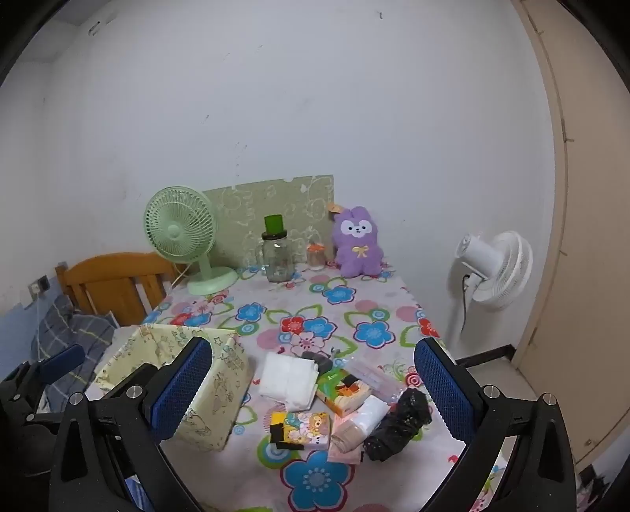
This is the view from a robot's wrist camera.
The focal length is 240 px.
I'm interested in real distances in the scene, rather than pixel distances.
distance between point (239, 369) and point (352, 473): 21.1 centimetres
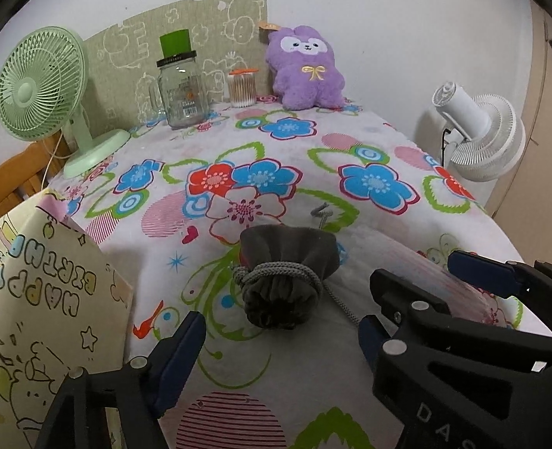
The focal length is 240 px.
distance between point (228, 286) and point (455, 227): 19.8 centimetres
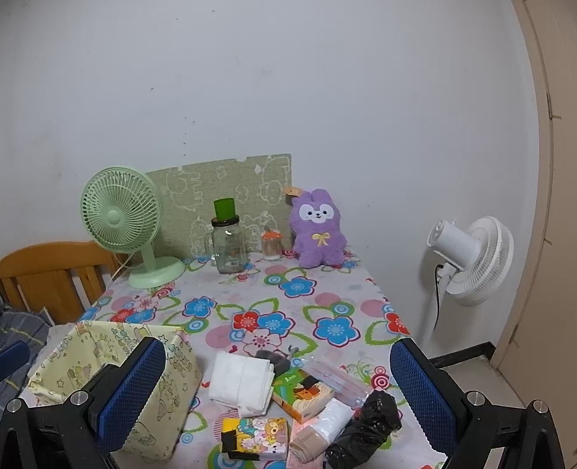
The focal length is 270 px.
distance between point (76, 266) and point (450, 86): 143.4 centimetres
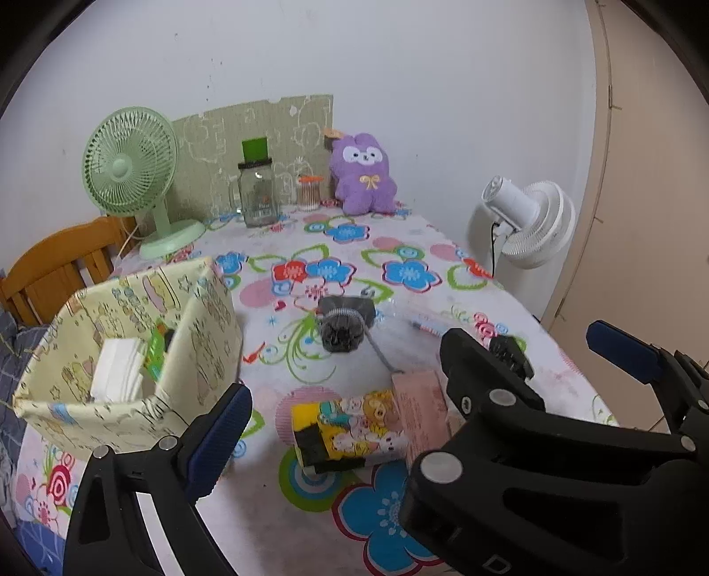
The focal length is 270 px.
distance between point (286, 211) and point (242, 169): 16.2 centimetres
